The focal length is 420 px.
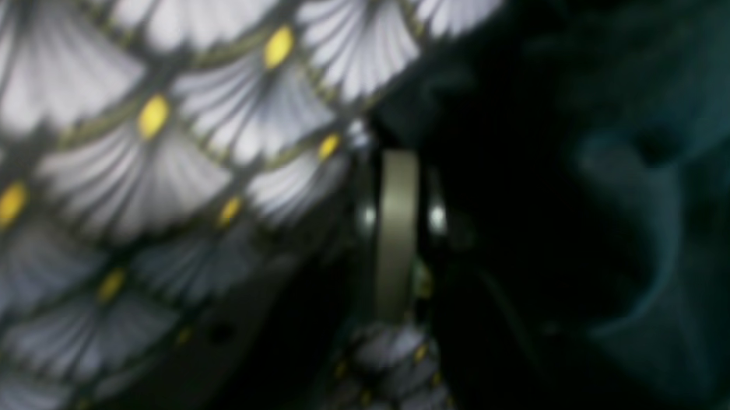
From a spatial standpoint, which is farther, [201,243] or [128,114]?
[201,243]

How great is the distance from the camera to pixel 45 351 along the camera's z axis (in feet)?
0.306

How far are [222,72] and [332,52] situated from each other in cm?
2.2

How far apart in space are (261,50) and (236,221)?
0.125ft

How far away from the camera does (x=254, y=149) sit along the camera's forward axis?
0.297 feet

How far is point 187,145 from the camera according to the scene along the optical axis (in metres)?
0.084

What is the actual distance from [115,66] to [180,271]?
0.151 ft

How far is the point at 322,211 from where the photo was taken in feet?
0.322

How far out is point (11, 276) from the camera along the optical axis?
83 mm

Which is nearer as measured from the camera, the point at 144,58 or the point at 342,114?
the point at 144,58

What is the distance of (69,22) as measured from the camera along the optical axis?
6.6 cm

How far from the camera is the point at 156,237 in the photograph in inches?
3.59

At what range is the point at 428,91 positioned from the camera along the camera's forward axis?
96 mm

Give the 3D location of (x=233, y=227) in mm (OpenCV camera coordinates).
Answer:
(-30, 5, 98)

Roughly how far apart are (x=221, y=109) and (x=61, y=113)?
0.99 inches

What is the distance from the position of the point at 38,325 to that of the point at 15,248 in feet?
0.065

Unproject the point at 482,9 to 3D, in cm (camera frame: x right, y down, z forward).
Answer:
(2.8, -4.6, 9.8)

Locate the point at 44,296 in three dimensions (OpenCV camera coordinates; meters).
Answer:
(-0.064, 0.018, 0.087)

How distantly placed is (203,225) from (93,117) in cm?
3.0

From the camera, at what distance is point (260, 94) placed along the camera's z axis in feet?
0.279
